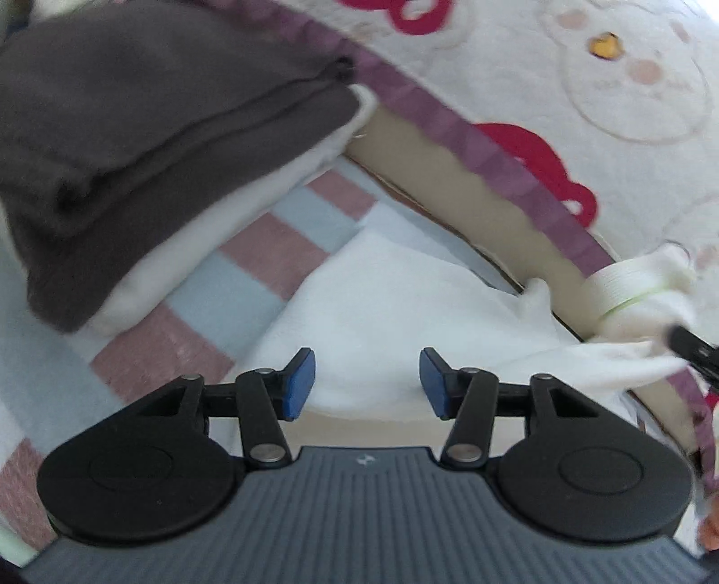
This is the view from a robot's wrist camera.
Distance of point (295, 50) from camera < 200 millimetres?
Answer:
No.
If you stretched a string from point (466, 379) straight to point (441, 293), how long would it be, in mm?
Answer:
About 177 millimetres.
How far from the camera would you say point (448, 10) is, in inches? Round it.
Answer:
About 11 inches.
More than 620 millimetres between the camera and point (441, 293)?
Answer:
No.
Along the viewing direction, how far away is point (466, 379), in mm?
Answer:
About 103 millimetres.
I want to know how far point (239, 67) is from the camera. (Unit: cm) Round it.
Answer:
About 19 centimetres.
